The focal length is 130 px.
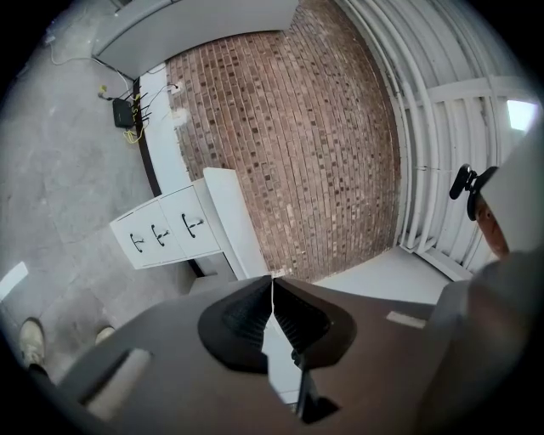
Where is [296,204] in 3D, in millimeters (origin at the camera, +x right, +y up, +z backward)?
(215, 108, -1118)

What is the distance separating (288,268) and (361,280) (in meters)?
0.91

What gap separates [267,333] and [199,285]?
0.83m

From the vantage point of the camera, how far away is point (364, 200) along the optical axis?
3.876ft

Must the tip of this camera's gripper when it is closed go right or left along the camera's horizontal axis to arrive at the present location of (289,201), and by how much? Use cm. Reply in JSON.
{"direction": "right", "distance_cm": 14.4}

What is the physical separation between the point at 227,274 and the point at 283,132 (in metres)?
1.36

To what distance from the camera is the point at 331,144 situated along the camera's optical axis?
970 millimetres

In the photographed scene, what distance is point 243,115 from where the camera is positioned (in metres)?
0.83

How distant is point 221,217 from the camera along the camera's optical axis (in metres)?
0.45

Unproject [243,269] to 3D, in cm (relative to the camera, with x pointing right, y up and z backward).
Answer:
(-13.2, -24.8, -56.4)

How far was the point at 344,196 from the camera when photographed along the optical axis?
1.14 m

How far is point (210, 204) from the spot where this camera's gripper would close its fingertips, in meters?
0.47

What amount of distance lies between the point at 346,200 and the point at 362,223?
1.289 ft

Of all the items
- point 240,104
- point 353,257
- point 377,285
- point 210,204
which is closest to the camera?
point 210,204

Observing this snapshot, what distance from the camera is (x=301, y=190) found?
1081mm

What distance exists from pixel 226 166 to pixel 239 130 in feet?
0.98

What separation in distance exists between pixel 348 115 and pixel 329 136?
1.038 ft

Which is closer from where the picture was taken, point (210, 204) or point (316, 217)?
point (210, 204)

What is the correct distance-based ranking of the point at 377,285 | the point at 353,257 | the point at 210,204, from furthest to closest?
the point at 353,257, the point at 377,285, the point at 210,204

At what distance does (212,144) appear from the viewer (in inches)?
34.45

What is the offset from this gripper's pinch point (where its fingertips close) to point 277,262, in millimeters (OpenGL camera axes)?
(52, -431, -1206)

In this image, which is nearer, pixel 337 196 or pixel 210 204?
pixel 210 204

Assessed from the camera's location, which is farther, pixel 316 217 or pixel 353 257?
pixel 353 257

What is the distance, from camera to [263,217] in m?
1.13

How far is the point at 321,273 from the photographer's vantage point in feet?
4.79

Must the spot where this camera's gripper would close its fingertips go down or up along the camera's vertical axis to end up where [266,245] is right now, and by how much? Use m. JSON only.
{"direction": "down", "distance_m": 0.225}

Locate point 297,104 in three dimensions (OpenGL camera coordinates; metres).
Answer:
(0.211, 0.916, -0.835)
